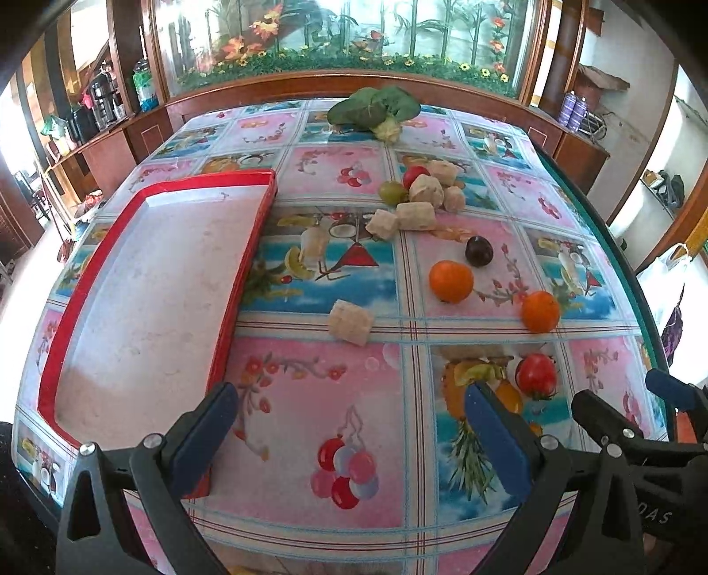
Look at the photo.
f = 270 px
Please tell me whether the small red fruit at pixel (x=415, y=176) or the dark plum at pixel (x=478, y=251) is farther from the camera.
It would be the small red fruit.
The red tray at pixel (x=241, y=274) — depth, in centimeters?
About 17.9 centimeters from the camera.
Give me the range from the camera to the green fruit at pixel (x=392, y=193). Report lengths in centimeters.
Approximately 25.2 centimeters.
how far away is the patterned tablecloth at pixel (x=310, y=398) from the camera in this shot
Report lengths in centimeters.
Close to 16.4 centimeters.
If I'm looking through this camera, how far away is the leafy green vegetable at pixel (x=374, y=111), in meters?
Close to 0.324 meters.
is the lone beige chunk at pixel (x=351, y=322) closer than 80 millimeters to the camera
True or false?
false
